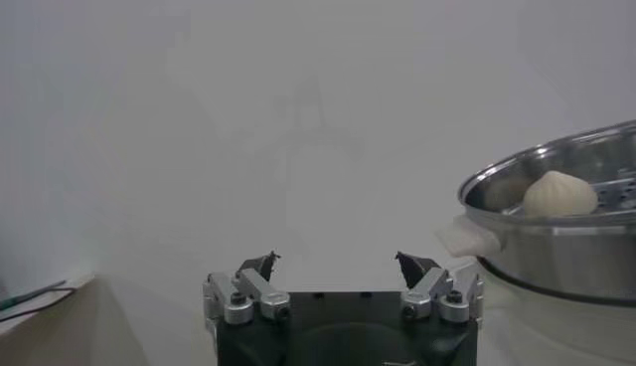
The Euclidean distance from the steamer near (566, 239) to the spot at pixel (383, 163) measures 377 mm.
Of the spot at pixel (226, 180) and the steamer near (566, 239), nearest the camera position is the steamer near (566, 239).
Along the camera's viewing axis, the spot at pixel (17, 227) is 647 mm out.
